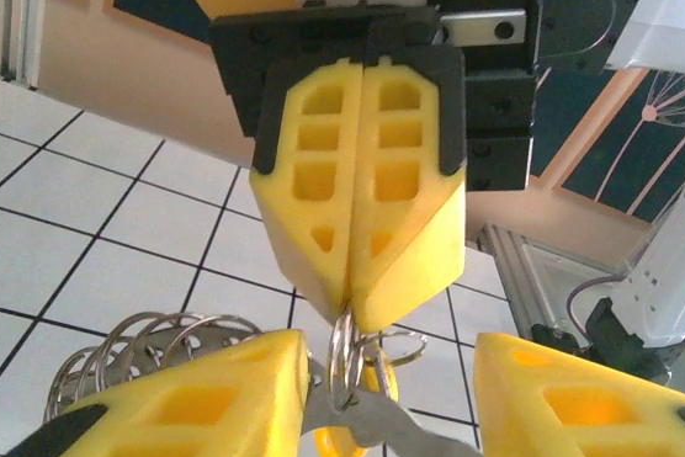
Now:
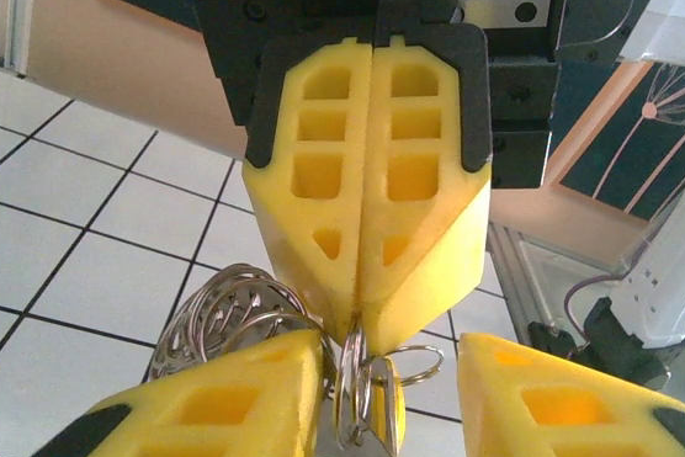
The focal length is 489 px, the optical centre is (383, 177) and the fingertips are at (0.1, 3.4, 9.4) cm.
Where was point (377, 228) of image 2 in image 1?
[365, 225]
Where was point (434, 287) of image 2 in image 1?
[415, 277]
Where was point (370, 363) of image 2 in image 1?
[362, 345]
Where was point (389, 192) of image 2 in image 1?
[376, 194]
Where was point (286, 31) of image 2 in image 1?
[288, 53]
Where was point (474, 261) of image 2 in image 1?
[454, 256]
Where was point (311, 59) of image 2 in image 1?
[309, 78]
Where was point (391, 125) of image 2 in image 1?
[378, 135]
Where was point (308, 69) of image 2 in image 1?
[307, 87]
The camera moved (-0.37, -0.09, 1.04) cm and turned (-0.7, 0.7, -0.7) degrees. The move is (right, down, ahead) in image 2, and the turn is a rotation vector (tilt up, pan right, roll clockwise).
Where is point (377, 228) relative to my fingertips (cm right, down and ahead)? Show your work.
In image 1: (365, 225)
Lens distortion: small
Corrected for the turn = (365, 225) rotated by (0.7, -0.7, 0.7) degrees = (358, 219)
Shift in x = 358 - 377 = -19 px
Pixels from centre = 358 - 383 = -25 px
Depth = (focal length * move right - pixels from centre * move ahead) / shift = (489 * (-0.37) - (-25) * 1.04) / (-19) = (-180.93 - (-26)) / (-19) = -154.93 / (-19) = 8.2 cm
Right of the camera = (x - centre x) * depth / focal length = (377 - 383) * 8.2 / 489 = -0.1 cm
Down from the camera = (y - centre y) * depth / focal length = (228 - 177) * 8.2 / 489 = 0.9 cm
From the fingertips = (right, down, depth) - fingertips = (-0.1, 0.9, 8.2) - (0.1, 3.4, 9.4) = (-0.2, -2.5, -1.2) cm
Between the fingers? no
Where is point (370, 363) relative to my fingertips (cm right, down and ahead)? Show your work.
In image 1: (362, 345)
Lens distortion: small
Corrected for the turn = (362, 345) rotated by (0.7, -0.7, 0.7) degrees = (354, 338)
Shift in y = 338 - 363 = -25 px
Pixels from centre = 338 - 177 = 161 px
Depth = (focal length * move down - pixels from centre * move ahead) / shift = (489 * (-0.09) - 161 * 1.04) / (-25) = (-44.01 - 167.44) / (-25) = -211.45 / (-25) = 8.5 cm
Right of the camera = (x - centre x) * depth / focal length = (370 - 383) * 8.5 / 489 = -0.2 cm
Down from the camera = (y - centre y) * depth / focal length = (363 - 177) * 8.5 / 489 = 3.2 cm
From the fingertips = (right, down, depth) - fingertips = (-0.2, 3.2, 8.5) - (0.1, 3.4, 9.4) = (-0.3, -0.2, -0.9) cm
Between the fingers? yes
